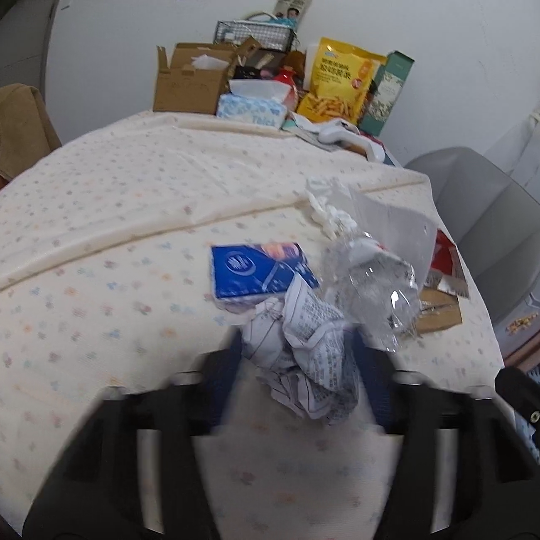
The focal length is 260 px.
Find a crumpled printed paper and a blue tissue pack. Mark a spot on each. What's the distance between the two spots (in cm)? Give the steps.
Crumpled printed paper: pixel (304, 349), depth ~ 11.1 cm
Blue tissue pack: pixel (255, 269), depth ~ 17.6 cm
Difference in the image plane ~ 4.7 cm
Depth difference = 17.6 - 11.1 = 6.5 cm
Total distance = sqrt(difference in the image plane**2 + depth difference**2) = sqrt(4.7**2 + 6.5**2) = 8.0 cm
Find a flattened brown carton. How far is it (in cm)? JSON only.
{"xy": [438, 307], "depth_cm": 17.8}
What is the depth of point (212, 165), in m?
0.314
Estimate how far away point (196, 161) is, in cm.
30.7
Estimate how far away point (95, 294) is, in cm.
14.4
